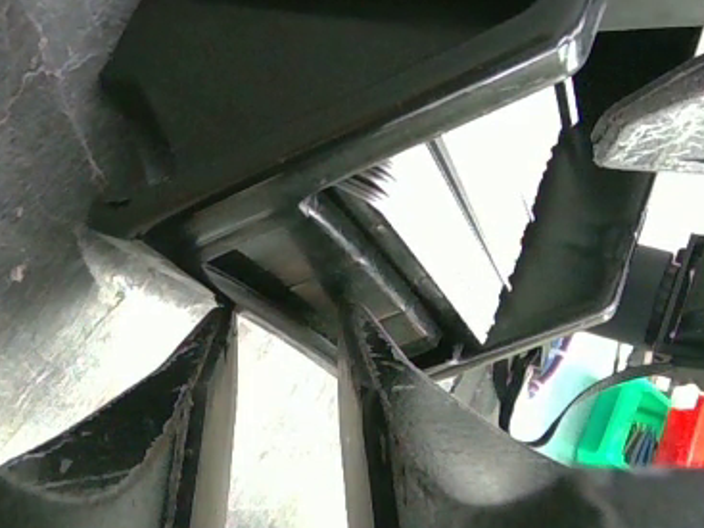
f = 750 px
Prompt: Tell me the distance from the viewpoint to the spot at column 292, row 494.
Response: ~0.246 meters

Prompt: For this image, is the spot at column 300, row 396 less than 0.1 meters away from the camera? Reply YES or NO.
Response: NO

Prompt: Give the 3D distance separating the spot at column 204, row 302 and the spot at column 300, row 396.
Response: ~0.069 meters

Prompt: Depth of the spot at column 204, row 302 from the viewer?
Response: ~0.173 meters

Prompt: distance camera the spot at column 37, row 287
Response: ~0.128 meters

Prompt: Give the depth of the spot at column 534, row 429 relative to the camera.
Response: ~0.544 meters

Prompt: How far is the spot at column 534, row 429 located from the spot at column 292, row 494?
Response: ~0.334 meters

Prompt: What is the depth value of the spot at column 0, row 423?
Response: ~0.129 meters

